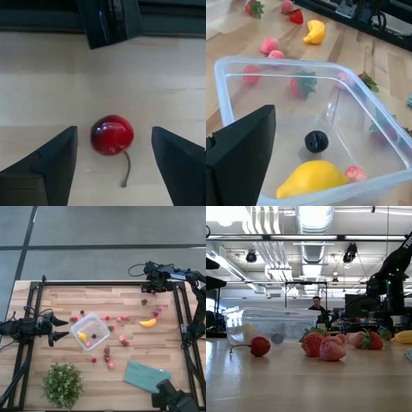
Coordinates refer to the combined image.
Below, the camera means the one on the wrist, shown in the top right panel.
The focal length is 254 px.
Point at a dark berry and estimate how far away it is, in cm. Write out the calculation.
Location: (317, 139)
Edges: (304, 141), (328, 141)
Size in pixels = 328 - 304 = 24 px
Physical size ~ 2.7 cm
Distance from the camera = focal length * physical size / size in pixels = 254 * 2.7 / 24 = 28.6 cm
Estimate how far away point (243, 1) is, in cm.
60.9
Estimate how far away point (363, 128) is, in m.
0.30
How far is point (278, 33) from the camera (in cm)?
53.0
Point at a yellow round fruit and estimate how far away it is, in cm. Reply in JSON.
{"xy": [314, 179], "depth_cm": 20.4}
